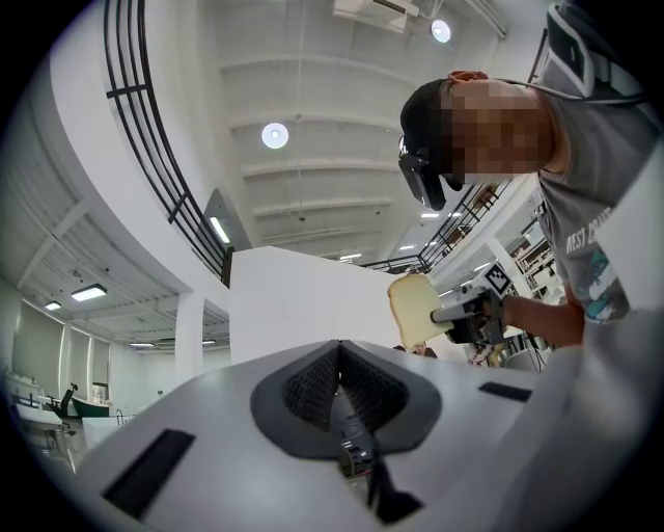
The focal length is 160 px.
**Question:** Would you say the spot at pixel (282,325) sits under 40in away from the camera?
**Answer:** no

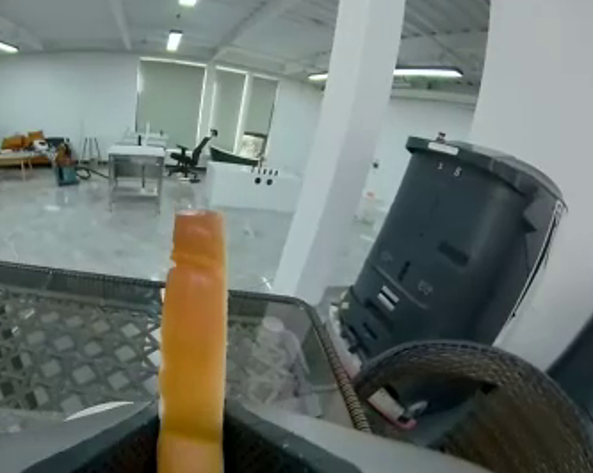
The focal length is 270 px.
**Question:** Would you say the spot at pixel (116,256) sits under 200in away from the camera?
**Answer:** yes

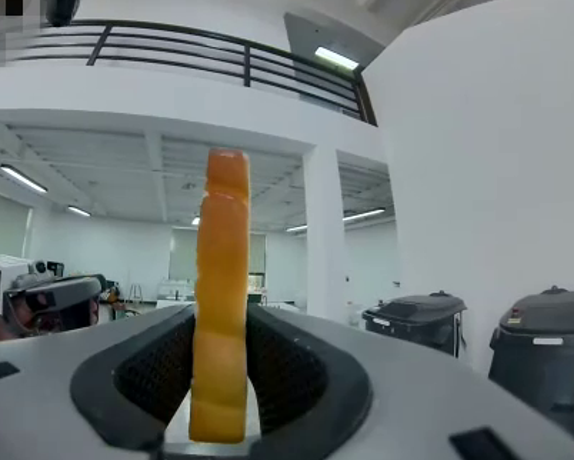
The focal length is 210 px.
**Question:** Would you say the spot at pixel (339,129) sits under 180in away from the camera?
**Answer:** yes

